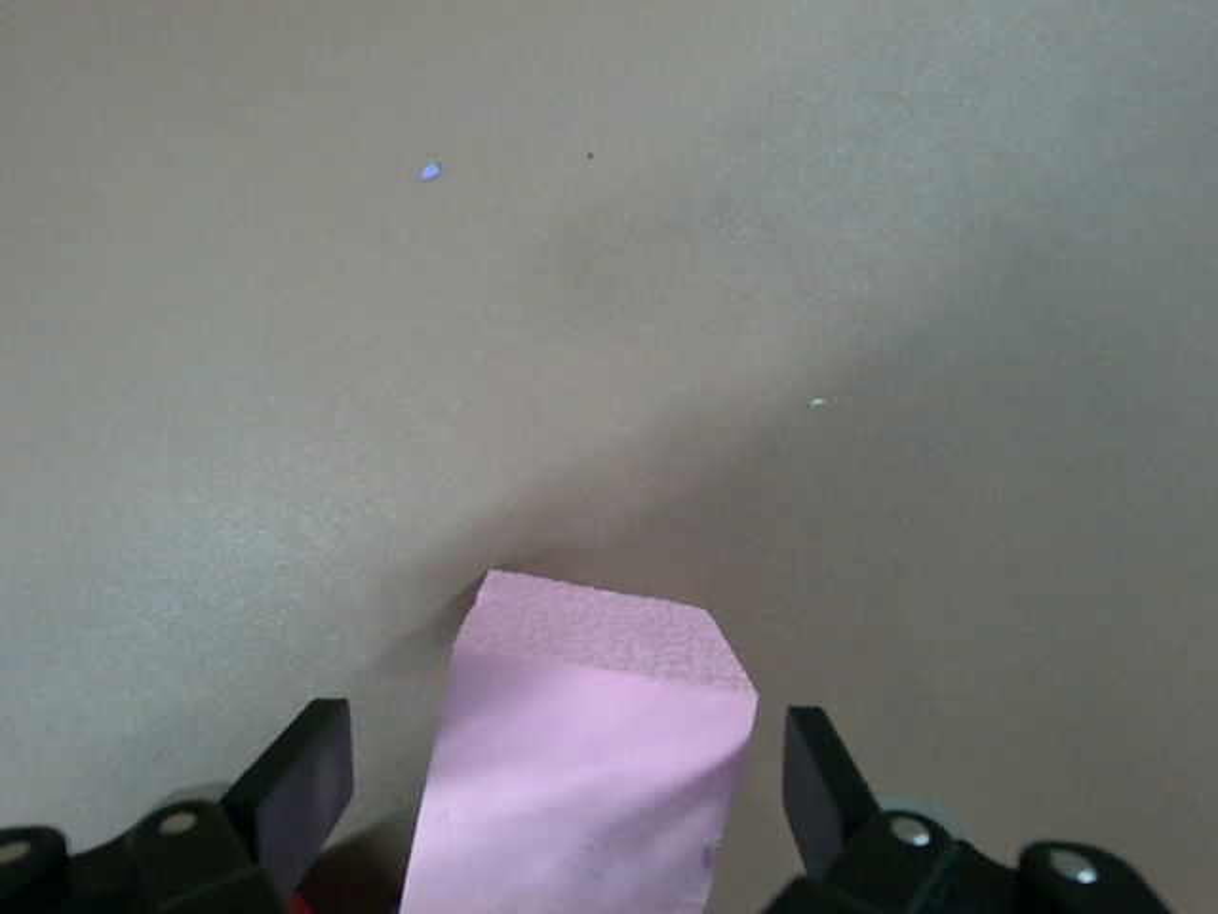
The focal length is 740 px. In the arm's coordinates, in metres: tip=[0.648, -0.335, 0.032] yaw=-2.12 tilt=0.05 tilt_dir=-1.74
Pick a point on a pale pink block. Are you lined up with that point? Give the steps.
Pale pink block: at (581, 753)
Going straight down, the gripper lands at: (568, 744)
Gap right in the picture ≈ 0.003 m
Gap up in the picture ≈ 0.010 m
Picture right, in the arm's axes = (cos(yaw), sin(yaw)) = (cos(-2.12), sin(-2.12)) = (-0.522, -0.853)
Picture up, in the arm's axes = (-sin(yaw), cos(yaw)) = (0.853, -0.522)
Move = gap right * picture right + gap up * picture up = 0.003 * (-0.522, -0.853) + 0.010 * (0.853, -0.522) = (0.007, -0.008) m
Goal = tip + move = (0.648, -0.335) + (0.007, -0.008) = (0.655, -0.343) m
Length of the move = sqrt(0.007^2 + (-0.008)^2) = 0.011 m
Lined up (within 0.02 m)? 0.011 < 0.02, so yes
